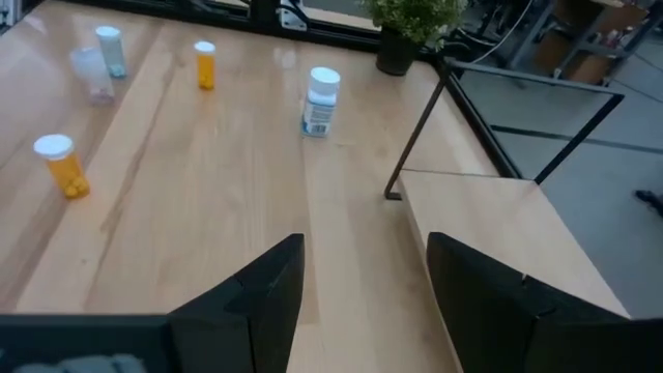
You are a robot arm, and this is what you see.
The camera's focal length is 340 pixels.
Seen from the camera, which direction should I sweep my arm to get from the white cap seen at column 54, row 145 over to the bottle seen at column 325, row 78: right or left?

Right

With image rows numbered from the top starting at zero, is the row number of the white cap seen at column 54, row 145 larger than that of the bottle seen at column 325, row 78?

Yes

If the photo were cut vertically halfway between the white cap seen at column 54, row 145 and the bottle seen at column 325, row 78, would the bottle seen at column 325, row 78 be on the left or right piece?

Right

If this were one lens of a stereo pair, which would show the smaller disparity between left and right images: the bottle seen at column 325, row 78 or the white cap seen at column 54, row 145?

The bottle

